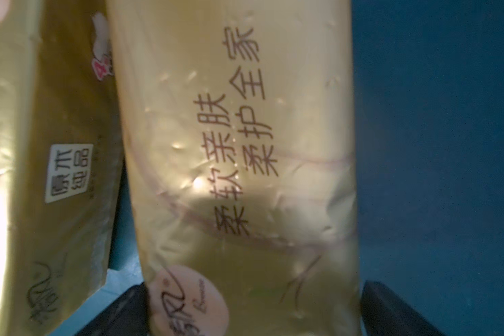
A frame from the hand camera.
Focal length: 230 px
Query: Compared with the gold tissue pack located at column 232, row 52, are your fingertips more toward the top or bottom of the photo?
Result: Bottom
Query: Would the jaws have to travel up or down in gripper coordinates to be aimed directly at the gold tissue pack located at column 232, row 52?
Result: Up
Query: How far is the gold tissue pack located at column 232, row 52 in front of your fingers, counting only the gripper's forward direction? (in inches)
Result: 0.7 inches
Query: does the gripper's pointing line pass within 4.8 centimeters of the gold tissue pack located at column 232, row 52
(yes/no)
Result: No
